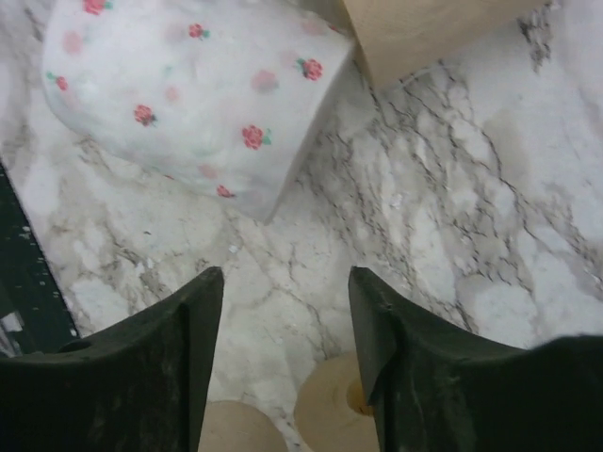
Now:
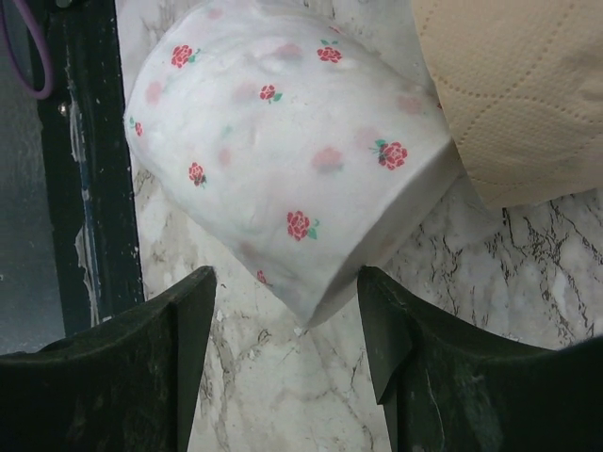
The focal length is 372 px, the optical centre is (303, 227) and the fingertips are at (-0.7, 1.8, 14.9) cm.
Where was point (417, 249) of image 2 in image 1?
[319, 147]
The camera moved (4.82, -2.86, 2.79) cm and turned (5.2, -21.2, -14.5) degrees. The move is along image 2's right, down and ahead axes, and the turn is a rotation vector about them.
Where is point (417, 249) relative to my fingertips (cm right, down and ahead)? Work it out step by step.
Match in image 1: (319, 147)
Lens distortion: small
Without the rotation = (319, 147) rotated by (-5.2, 21.2, 14.5) degrees = (481, 201)
Disparity in x = 481 − 417 = 64 px
Pixels from centre = 481 − 303 = 178 px
Depth = (focal length × move right − pixels from centre × move ahead) ÷ disparity = (372 × 4.82 − 178 × 2.79) ÷ 64 = (1793.04 − 496.62) ÷ 64 = 1296.42 ÷ 64 = 20.3 cm
Right of the camera = (x − centre x) × depth ÷ focal length = (417 − 303) × 20.3 ÷ 372 = 6.2 cm
Down from the camera = (y − centre y) × depth ÷ focal length = (249 − 227) × 20.3 ÷ 372 = 1.2 cm
From the fingertips = (right, down, depth) − fingertips = (6.2, 1.2, 20.3) − (-0.7, 1.8, 14.9) = (6.9, -0.6, 5.4) cm
Between the fingers? no
